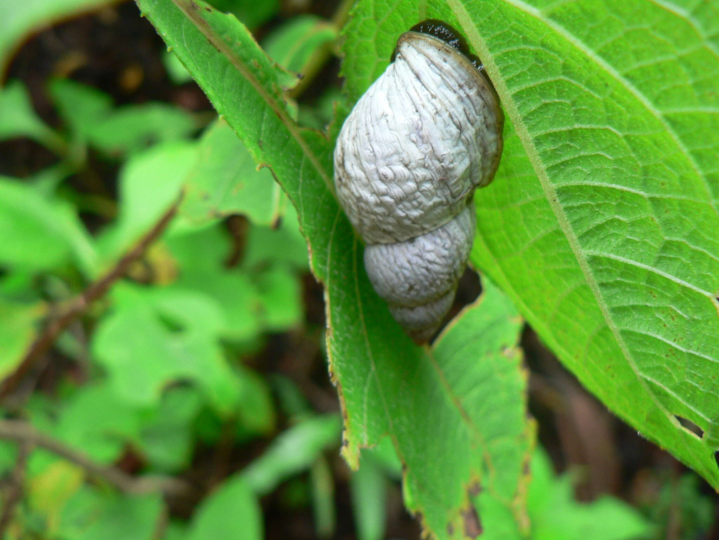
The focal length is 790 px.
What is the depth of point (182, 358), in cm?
19.6
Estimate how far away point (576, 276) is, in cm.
10.5
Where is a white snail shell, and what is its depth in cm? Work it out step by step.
Pixel: (418, 174)
Endpoints: (406, 330), (431, 36)
Apparent size = √((431 - 406)² + (330 - 36)²) = 295 px
Real size ≈ 3.8 cm
Depth = focal length × real size / apparent size = 790 × 3.8 / 295 = 10.2 cm
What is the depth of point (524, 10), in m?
0.097
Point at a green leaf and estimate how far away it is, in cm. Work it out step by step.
Pixel: (159, 352)
Endpoints: (100, 320), (238, 395)
Apparent size = √((238 - 100)² + (395 - 320)²) = 157 px
Real size ≈ 3.9 cm
Depth = focal length × real size / apparent size = 790 × 3.9 / 157 = 19.6 cm
